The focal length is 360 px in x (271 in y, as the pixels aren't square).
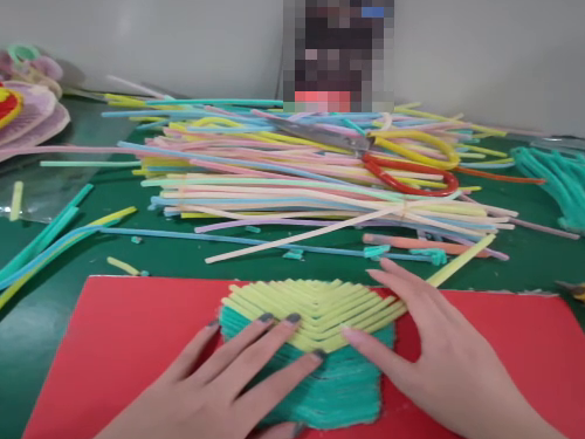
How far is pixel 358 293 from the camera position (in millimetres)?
282

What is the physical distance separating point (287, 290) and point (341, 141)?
0.680ft

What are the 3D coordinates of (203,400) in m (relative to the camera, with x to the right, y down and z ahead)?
(-0.051, 0.137, 0.194)

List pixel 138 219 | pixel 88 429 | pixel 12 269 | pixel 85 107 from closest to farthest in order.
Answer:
pixel 88 429, pixel 12 269, pixel 138 219, pixel 85 107

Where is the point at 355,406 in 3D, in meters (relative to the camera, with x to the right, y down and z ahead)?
(0.041, 0.162, 0.226)

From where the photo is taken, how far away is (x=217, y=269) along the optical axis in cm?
29.7

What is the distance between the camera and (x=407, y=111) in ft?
1.444

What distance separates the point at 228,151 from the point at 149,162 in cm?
7.3

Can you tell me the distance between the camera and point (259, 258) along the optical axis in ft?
1.009

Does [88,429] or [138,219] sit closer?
[88,429]

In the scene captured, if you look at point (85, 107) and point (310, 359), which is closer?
point (310, 359)

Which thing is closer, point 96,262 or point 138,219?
point 96,262

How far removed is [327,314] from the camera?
26.6 centimetres

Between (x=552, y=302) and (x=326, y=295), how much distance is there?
20.1 centimetres

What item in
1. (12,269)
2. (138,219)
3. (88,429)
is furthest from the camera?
(138,219)

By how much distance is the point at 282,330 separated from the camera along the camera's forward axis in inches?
9.59

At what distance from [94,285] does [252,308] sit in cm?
12.0

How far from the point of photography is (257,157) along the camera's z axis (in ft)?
1.131

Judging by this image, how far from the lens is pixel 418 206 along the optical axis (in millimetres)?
335

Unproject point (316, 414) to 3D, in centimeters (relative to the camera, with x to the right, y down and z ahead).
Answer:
(1.5, 16.5, 21.9)

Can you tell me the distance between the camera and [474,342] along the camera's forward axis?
23.3 cm

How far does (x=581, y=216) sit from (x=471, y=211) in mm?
147

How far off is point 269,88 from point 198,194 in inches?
8.77
